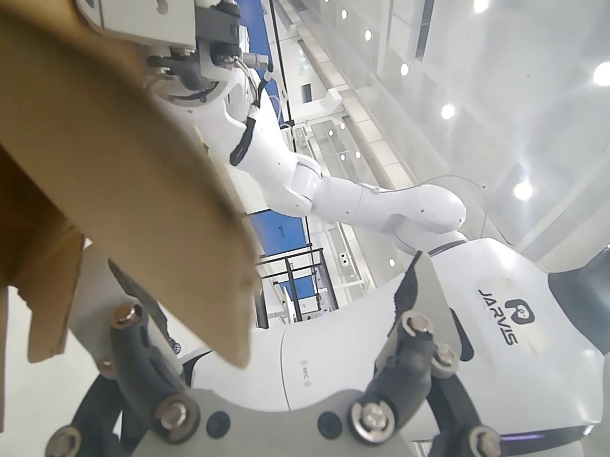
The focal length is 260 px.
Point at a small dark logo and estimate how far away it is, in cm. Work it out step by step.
Position in the image: (523, 315)
Opposite edges: (513, 299), (526, 323)
Span in the image = √((526 − 513)² + (323 − 299)²) = 27 px
Actual span ≈ 3.1 cm
Distance = focal length × actual span / span in the image = 260 × 3.1 / 27 = 29.9 cm
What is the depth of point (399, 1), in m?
3.98
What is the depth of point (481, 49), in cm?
311.9
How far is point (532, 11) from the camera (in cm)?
241.5
